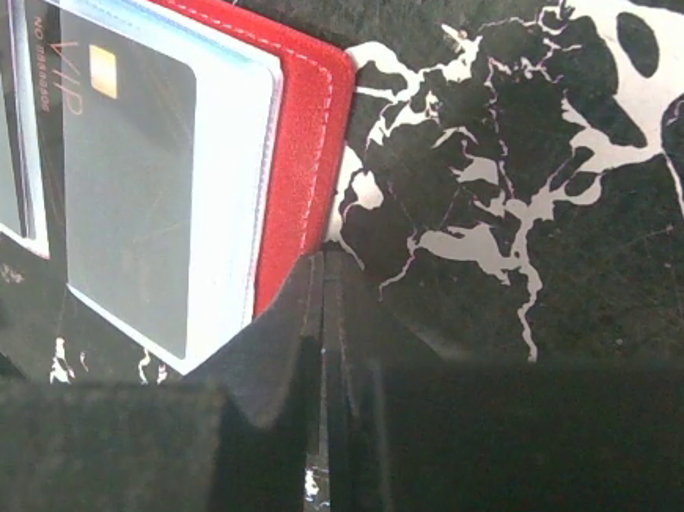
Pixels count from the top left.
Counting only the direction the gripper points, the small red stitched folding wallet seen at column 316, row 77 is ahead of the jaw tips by 0.7 inches.
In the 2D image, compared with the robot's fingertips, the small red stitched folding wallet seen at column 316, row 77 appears higher.
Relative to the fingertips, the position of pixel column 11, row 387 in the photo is lower.
